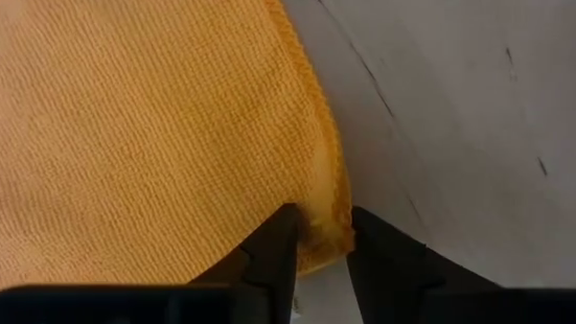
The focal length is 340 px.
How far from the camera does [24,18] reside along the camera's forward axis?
0.112 meters

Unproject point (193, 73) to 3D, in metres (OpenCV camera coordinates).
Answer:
(-0.030, -0.028, 0.107)

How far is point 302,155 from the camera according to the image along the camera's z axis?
0.103m

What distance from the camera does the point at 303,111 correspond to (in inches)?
4.03

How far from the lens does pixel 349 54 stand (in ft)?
0.325

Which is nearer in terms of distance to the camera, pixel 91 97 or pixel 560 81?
pixel 560 81

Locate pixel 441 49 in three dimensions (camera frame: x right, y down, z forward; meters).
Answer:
(0.044, -0.032, 0.095)

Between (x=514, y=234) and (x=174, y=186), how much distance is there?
0.341ft

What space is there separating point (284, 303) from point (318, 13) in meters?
0.080

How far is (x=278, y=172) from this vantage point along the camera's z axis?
10.5cm

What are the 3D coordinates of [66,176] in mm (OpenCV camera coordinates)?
(-74, 5, 114)

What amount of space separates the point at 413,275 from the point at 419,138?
0.157ft

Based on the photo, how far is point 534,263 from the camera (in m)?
0.095

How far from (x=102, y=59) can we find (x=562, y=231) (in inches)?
5.86

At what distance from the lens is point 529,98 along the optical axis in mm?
93

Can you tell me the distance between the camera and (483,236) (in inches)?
3.80

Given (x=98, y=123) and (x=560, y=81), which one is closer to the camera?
(x=560, y=81)

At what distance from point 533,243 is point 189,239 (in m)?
0.104

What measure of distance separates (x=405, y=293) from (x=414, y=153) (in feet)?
0.155

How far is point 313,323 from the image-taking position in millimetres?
105
